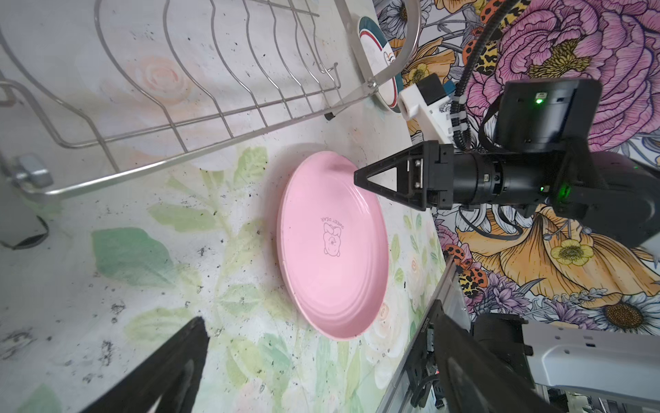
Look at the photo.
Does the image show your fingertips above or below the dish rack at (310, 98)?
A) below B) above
A) below
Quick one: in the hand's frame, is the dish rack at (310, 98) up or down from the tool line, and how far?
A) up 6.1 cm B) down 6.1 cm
A) up 6.1 cm
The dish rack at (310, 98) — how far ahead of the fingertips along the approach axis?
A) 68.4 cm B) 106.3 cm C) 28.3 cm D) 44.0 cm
C) 28.3 cm
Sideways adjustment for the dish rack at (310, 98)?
left 1.7 cm
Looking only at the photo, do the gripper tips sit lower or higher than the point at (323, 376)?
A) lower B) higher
B) higher
